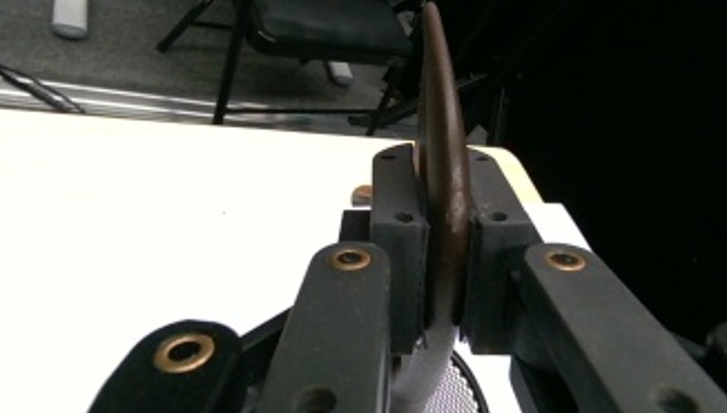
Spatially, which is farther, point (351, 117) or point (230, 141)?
point (351, 117)

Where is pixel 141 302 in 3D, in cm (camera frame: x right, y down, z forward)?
(-12.9, 5.6, 29.4)

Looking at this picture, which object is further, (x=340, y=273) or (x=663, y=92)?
(x=663, y=92)

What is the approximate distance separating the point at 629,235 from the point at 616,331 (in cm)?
124.5

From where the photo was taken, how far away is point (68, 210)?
326 millimetres

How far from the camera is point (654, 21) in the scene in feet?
3.503

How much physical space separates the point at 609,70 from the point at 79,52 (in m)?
1.309

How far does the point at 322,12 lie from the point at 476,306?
0.991 metres

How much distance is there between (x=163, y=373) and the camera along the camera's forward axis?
5.6 cm

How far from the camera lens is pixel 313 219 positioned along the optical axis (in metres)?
0.385

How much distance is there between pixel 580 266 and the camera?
0.235 ft

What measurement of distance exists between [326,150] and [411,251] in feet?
1.280

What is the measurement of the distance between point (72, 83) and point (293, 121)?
52.1 cm

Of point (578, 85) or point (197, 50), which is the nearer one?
point (578, 85)

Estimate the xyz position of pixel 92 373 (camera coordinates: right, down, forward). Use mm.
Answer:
(-139, 86, 263)

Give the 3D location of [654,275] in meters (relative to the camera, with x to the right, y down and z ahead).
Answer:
(0.680, 0.162, 1.085)

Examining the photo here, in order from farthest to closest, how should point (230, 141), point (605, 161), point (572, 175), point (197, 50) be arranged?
point (197, 50) → point (572, 175) → point (605, 161) → point (230, 141)

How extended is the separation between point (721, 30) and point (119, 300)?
1.198 meters

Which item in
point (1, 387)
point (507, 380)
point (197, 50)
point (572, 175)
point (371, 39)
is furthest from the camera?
point (197, 50)

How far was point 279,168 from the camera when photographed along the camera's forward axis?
1.402 ft

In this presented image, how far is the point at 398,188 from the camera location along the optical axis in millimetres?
98

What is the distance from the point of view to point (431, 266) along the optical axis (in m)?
0.086

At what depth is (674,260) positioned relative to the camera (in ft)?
3.427
